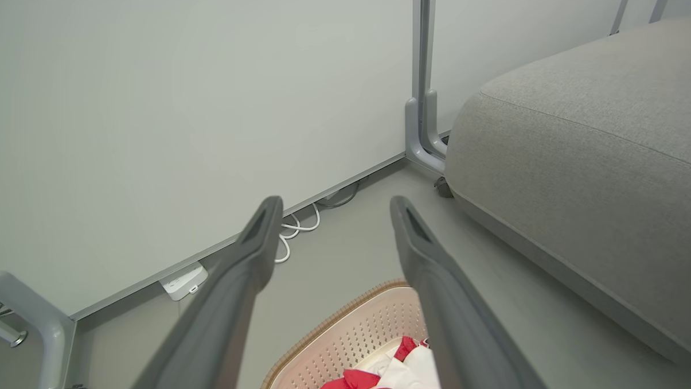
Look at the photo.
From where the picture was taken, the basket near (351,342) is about 45 cm away.
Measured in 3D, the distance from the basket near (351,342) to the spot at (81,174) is 53 cm.
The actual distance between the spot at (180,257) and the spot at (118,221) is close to 16 cm.
